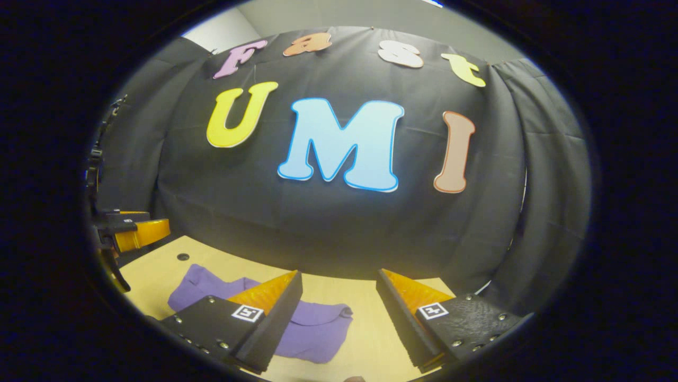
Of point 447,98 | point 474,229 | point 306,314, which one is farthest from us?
point 474,229

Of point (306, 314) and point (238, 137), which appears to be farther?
point (238, 137)

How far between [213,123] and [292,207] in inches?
20.61

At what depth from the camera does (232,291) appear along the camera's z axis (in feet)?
1.042

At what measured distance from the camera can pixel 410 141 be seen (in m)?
0.434

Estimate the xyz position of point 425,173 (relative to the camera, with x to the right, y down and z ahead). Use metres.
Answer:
(0.249, -0.072, 0.448)

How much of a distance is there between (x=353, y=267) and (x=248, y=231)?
37.5cm

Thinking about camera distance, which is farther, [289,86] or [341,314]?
[289,86]

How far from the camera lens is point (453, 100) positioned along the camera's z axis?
41.0 cm

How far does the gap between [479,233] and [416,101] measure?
1.836 feet

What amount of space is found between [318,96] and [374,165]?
12.16 inches

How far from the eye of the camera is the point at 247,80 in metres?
0.470

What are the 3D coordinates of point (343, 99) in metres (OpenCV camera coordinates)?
(0.012, -0.333, 0.443)

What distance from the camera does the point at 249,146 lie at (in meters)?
0.485

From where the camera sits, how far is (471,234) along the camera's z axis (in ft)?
1.534

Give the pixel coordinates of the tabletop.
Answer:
[159,270]

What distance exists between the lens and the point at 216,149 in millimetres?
489

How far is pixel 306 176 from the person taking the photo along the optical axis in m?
0.467
